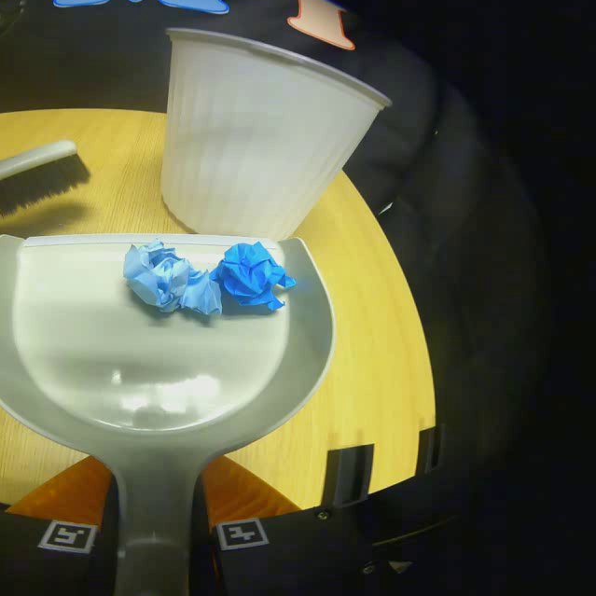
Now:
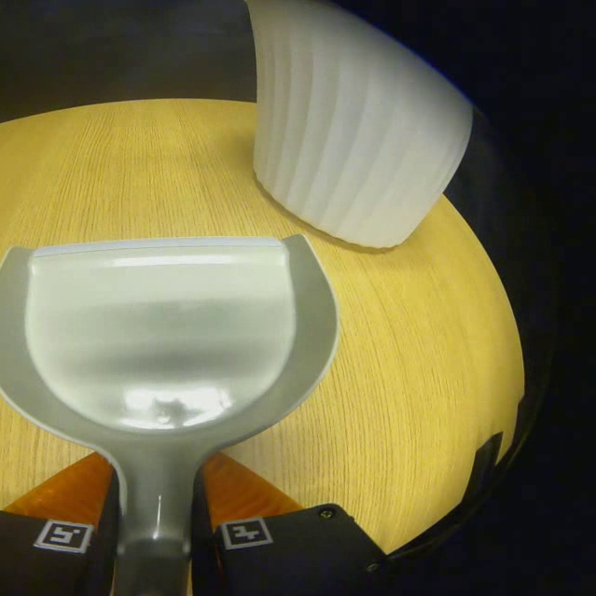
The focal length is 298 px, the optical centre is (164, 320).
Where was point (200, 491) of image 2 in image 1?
on the gripper
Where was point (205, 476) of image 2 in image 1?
on the gripper
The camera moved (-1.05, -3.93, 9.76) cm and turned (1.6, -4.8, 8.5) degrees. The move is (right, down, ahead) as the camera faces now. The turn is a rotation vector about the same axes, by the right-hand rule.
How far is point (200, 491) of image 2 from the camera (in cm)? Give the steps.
In image 1: it moves with the camera, so can't triangulate
Estimated depth: about 9.4 cm
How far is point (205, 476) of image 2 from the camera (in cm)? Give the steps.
In image 1: it moves with the camera, so can't triangulate
Estimated depth: about 10.6 cm
